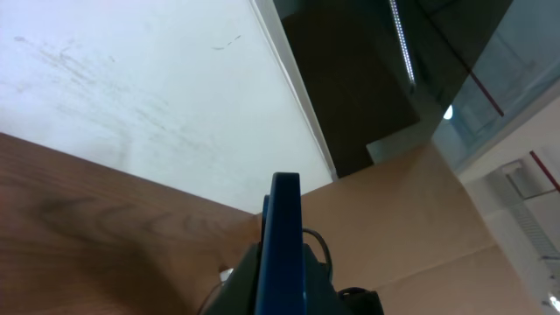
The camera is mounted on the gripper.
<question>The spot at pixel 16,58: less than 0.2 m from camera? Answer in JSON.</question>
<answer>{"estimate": false}</answer>
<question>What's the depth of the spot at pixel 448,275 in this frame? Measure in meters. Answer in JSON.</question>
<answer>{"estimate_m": 0.918}</answer>
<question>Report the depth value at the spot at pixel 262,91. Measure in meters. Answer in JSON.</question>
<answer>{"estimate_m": 0.475}</answer>
